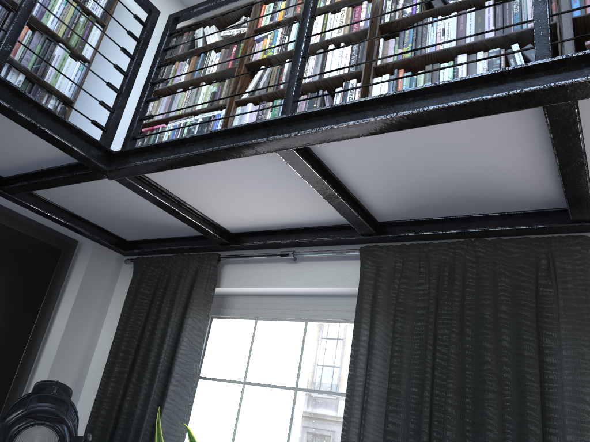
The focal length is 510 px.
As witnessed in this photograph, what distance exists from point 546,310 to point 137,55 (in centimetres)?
209

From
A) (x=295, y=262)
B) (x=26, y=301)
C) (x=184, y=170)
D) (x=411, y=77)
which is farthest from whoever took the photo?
(x=26, y=301)

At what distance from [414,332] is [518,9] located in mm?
1539

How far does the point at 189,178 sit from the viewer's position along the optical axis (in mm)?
2333

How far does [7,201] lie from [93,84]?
0.96 meters

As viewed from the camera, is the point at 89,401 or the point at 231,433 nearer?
the point at 231,433

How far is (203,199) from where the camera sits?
253 centimetres

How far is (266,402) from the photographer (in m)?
2.56

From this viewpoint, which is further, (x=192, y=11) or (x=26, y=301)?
(x=26, y=301)

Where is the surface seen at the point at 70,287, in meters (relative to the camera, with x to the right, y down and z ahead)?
(-1.38, 0.54, 3.14)

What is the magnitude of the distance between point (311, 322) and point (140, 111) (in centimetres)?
133

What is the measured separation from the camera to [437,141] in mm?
1747

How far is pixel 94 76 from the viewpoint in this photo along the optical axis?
3.34 meters

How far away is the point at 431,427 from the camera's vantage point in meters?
1.90

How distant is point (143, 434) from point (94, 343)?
87 cm

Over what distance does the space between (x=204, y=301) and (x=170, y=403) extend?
1.74 ft

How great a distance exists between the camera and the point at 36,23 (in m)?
2.73

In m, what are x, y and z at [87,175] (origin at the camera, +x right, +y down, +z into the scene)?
(-0.95, -0.11, 2.33)

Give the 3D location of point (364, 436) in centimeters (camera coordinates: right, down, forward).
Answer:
(27, 91, 196)

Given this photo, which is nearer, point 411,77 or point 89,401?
point 411,77

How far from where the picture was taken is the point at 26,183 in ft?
8.35

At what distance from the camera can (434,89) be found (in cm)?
151

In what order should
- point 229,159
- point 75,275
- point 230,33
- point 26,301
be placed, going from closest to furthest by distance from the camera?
point 229,159 → point 26,301 → point 75,275 → point 230,33
